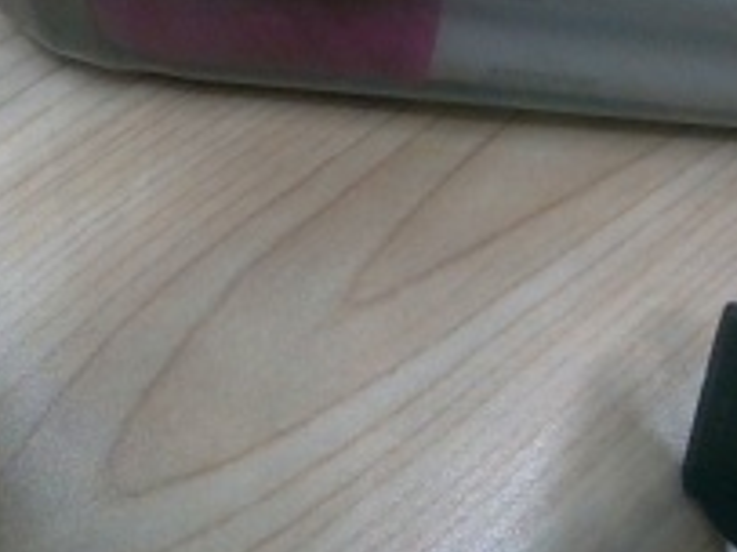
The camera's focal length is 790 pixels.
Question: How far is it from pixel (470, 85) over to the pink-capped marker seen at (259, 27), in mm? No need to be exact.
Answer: Straight line: 31mm.

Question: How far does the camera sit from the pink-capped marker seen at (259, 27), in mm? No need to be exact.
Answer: The camera is 106mm from the pink-capped marker seen at (259, 27).

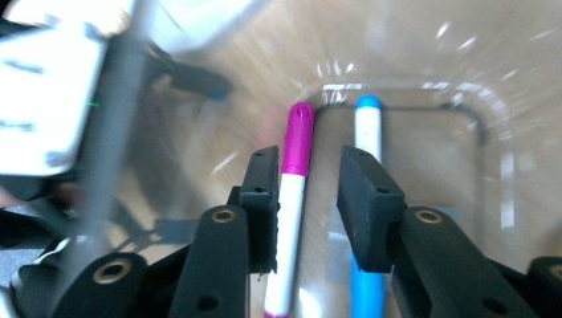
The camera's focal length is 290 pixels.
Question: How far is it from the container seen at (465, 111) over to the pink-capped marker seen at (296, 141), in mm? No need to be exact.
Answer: Straight line: 103mm.

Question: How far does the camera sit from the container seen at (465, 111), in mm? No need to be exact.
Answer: The camera is 172mm from the container seen at (465, 111).

